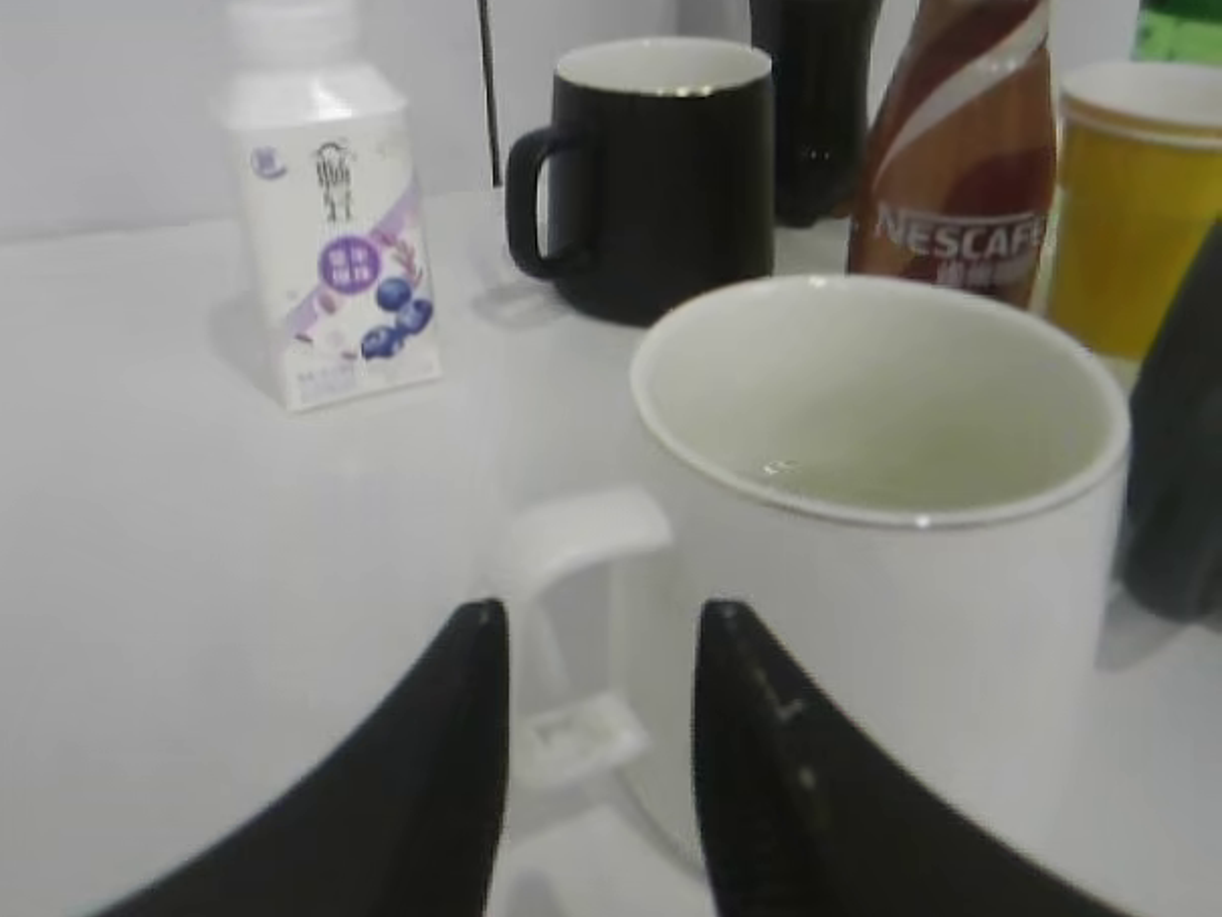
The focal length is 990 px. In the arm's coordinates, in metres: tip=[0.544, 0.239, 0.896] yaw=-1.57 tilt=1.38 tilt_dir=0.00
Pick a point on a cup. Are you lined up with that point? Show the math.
Cup: at (879, 564)
Spot straight below the gripper: below the image
Gap right in the image ≈ 0.040 m
Gap up in the image ≈ 0.025 m
Image right, in the arm's axes = (cos(yaw), sin(yaw)) = (cos(-1.57), sin(-1.57)) = (0.001, -1.000)
Image up, in the arm's axes = (-sin(yaw), cos(yaw)) = (1.000, 0.001)
Move = gap right * image right + gap up * image up = 0.040 * (0.001, -1.000) + 0.025 * (1.000, 0.001) = (0.025, -0.040) m
New position = tip + move = (0.544, 0.239) + (0.025, -0.040) = (0.569, 0.199) m
Length of the move = sqrt(0.025^2 + (-0.040)^2) = 0.047 m
Lined up (within 0.02 m)? 0.047 >= 0.02, so no
